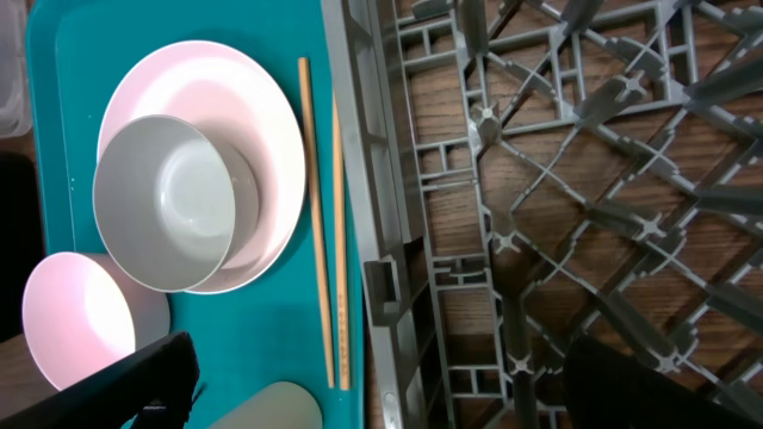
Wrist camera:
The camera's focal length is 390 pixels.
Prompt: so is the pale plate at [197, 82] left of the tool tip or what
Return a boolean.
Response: True

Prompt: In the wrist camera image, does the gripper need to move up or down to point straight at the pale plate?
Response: Up.

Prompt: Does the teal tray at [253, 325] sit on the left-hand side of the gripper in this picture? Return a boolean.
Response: True

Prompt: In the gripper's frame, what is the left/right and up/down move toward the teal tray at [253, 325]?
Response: Left 10.0 cm, down 13.8 cm.

